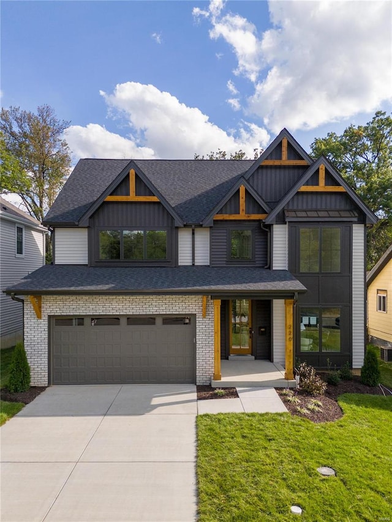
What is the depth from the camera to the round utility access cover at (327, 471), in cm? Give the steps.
Edge pixels: (317, 470), (335, 472)
Real size across the view ≈ 33.3 cm
Size in the image = √((335 - 317)² + (472 - 470)²) = 18 px
Focal length ≈ 290 px
Distance from the camera = focal length × real size / size in the image = 290 × 33.3 / 18 = 536.5 cm
